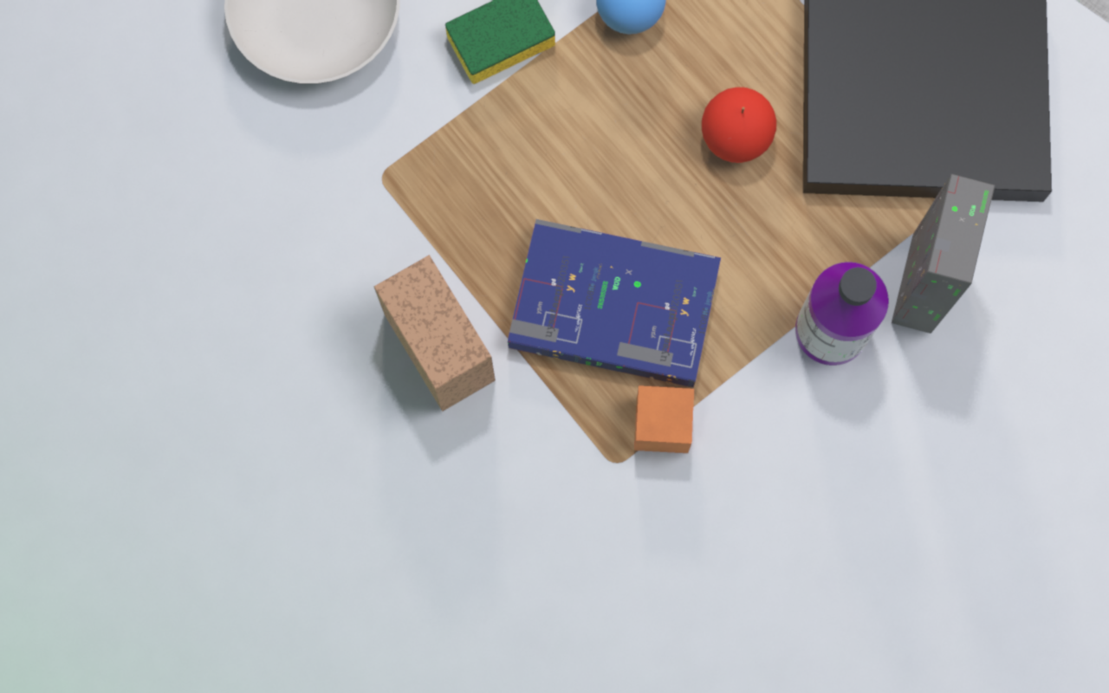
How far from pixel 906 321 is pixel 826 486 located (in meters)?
0.169

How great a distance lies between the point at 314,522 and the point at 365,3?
1.653 ft

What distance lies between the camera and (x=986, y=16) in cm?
168.4

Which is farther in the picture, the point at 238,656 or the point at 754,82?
the point at 754,82

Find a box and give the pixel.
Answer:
[943, 254]

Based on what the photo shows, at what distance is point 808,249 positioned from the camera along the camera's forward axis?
1.663 metres

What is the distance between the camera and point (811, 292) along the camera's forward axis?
1542 millimetres

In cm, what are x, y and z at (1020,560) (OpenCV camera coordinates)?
(41.7, 19.1, 159.4)

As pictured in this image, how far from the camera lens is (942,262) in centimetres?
148.3

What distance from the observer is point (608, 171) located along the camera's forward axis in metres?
1.682

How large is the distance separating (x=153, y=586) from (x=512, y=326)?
1.301ft

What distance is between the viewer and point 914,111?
5.452 feet

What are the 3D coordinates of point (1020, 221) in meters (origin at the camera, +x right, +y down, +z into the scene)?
(0.436, -0.117, 1.669)

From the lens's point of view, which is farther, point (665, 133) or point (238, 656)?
point (665, 133)

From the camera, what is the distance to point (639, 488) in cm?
161.0

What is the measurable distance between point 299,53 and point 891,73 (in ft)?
1.847

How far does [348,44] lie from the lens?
1711mm
